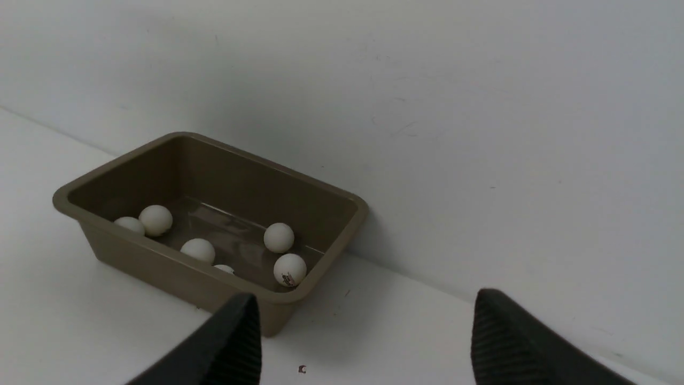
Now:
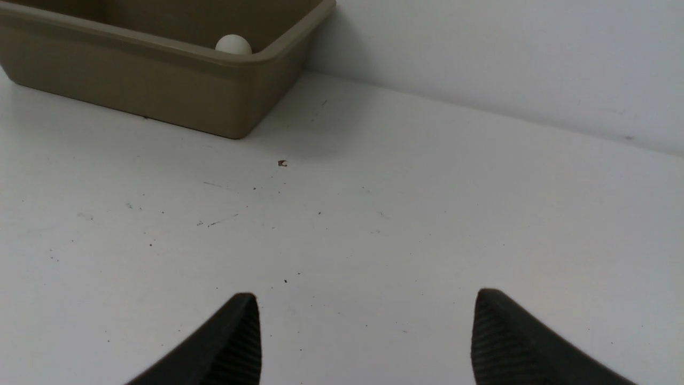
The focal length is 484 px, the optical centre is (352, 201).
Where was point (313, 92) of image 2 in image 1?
[340, 279]
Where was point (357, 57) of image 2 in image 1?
[382, 247]
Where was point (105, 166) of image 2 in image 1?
hidden
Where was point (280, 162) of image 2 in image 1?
[300, 368]
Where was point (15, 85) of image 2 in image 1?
[98, 261]
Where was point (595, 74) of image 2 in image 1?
[589, 301]
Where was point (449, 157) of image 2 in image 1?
[448, 370]
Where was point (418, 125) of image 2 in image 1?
[426, 326]
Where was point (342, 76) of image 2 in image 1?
[368, 258]
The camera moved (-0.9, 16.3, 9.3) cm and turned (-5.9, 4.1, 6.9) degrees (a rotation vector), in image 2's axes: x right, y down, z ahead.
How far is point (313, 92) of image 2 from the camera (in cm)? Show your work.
Match in image 1: (340, 279)
Lens distortion: small
Without the rotation = (340, 279) rotated by (5.9, -4.1, -6.9) degrees = (312, 232)
Disparity in y = 232 - 92 = 140 px
Pixels from centre = 232 - 201 = 31 px
Depth = (focal length × move down - pixels from centre × move ahead) / disparity = (484 × 16.3 - 31 × 9.3) / 140 = (7889.2 - 288.3) / 140 = 7600.9 / 140 = 54.3 cm
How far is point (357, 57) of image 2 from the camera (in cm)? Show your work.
Match in image 1: (382, 247)
Lens distortion: small
Without the rotation = (382, 247) rotated by (5.9, -4.1, -6.9) degrees = (350, 195)
Disparity in y = 195 - 57 = 138 px
Pixels from centre = 195 - 201 = -6 px
Depth = (focal length × move down - pixels from centre × move ahead) / disparity = (484 × 16.3 - (-6) × 9.3) / 138 = (7889.2 - (-55.8)) / 138 = 7945 / 138 = 57.6 cm
